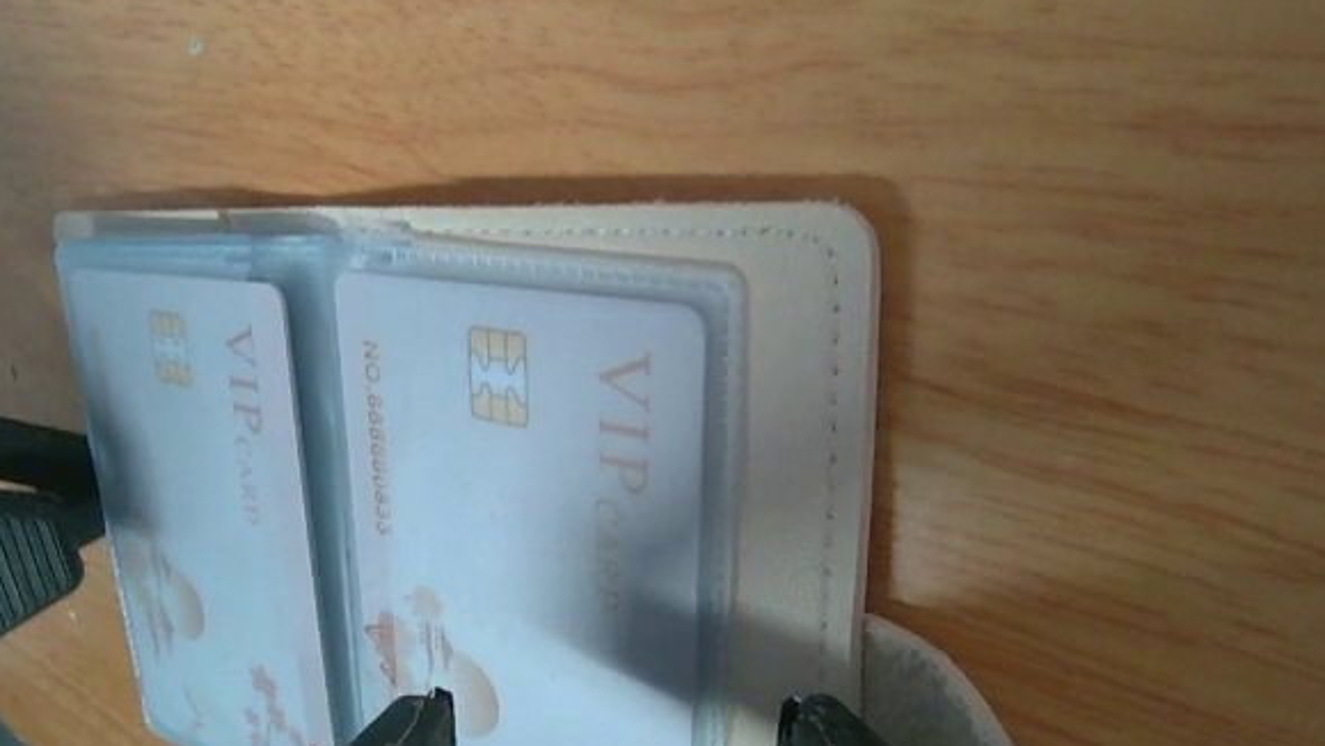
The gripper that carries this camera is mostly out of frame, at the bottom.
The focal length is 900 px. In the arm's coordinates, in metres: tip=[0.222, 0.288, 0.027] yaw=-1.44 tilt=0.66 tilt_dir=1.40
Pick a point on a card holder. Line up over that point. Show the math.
Card holder: at (779, 280)
Going straight down, the gripper lands at: (667, 701)
Gap right in the image ≈ 0.010 m
Gap up in the image ≈ 0.048 m
Image right, in the arm's axes = (cos(yaw), sin(yaw)) = (cos(-1.44), sin(-1.44)) = (0.130, -0.991)
Image up, in the arm's axes = (-sin(yaw), cos(yaw)) = (0.991, 0.130)
Move = gap right × image right + gap up × image up = 0.010 × (0.130, -0.991) + 0.048 × (0.991, 0.130) = (0.049, -0.004) m
New position = tip + move = (0.222, 0.288) + (0.049, -0.004) = (0.271, 0.284) m
Distance to move = √(0.049² + (-0.004)²) = 0.049 m
Lined up before the move (within 0.02 m)? 0.049 ≥ 0.02, so no
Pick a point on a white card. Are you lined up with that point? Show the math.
White card: at (184, 355)
Going straight down, the gripper lands at: (667, 701)
Gap right in the image ≈ -0.086 m
Gap up in the image ≈ 0.031 m
Image right, in the arm's axes = (cos(yaw), sin(yaw)) = (cos(-1.44), sin(-1.44)) = (0.130, -0.991)
Image up, in the arm's axes = (-sin(yaw), cos(yaw)) = (0.991, 0.130)
Move = gap right × image right + gap up × image up = -0.086 × (0.130, -0.991) + 0.031 × (0.991, 0.130) = (0.020, 0.089) m
New position = tip + move = (0.222, 0.288) + (0.020, 0.089) = (0.242, 0.377) m
Distance to move = √(0.020² + 0.089²) = 0.091 m
Lined up (within 0.02 m)? 0.091 ≥ 0.02, so no
